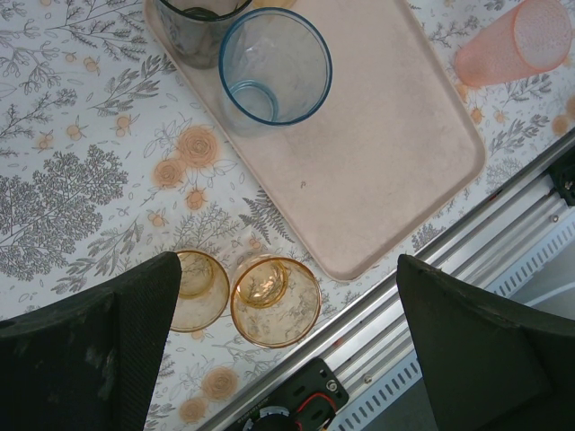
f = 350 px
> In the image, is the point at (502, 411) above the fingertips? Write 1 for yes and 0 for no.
0.
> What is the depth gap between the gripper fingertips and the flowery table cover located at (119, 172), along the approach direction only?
Around 18.2cm.
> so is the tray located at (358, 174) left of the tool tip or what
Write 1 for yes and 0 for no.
0
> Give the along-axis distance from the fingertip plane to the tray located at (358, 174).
Around 22.8cm.
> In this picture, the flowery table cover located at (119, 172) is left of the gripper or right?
Left.
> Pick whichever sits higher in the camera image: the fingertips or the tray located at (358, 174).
The tray located at (358, 174).
